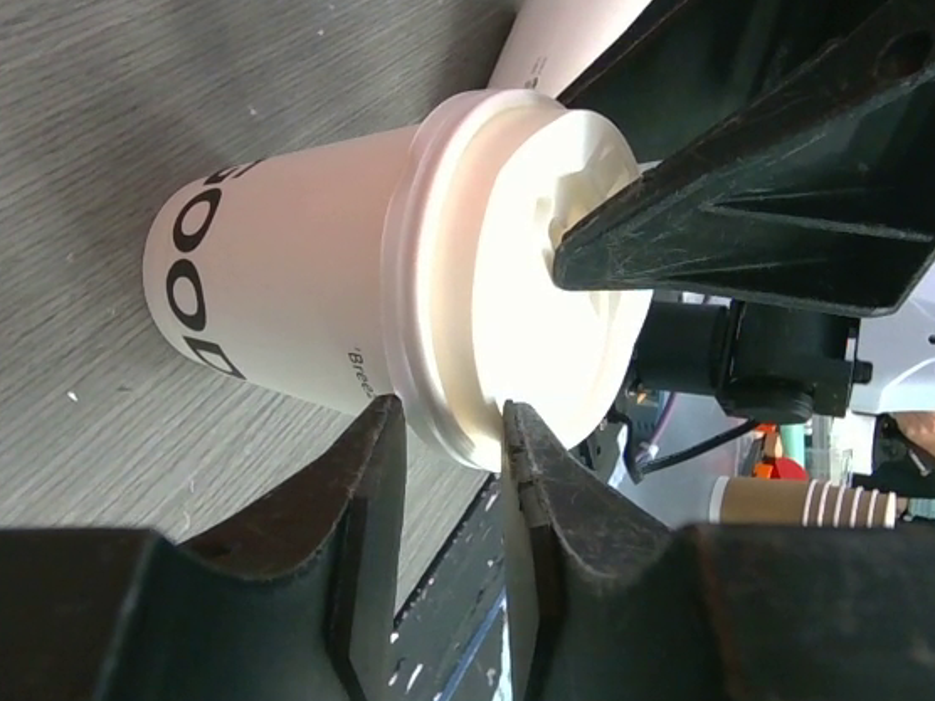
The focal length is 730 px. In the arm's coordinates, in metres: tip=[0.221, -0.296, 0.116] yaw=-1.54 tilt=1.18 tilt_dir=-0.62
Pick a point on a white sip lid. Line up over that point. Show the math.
White sip lid: at (496, 338)
Where the gripper would land: (313, 399)
Gap right in the image: about 0.003 m
Gap up in the image: about 0.016 m
Image right, in the arm's axes = (cos(yaw), sin(yaw)) = (cos(-1.54), sin(-1.54)) = (0.031, -1.000)
Image up, in the arm's axes = (-sin(yaw), cos(yaw)) = (1.000, 0.031)
Move = gap right * image right + gap up * image up = 0.003 * (0.031, -1.000) + 0.016 * (1.000, 0.031) = (0.016, -0.003) m
New position = tip + move = (0.221, -0.296) + (0.016, -0.003) = (0.237, -0.299) m
Length of the move = sqrt(0.016^2 + (-0.003)^2) = 0.016 m
Lined up before moving (within 0.02 m)? 0.016 < 0.02, so yes
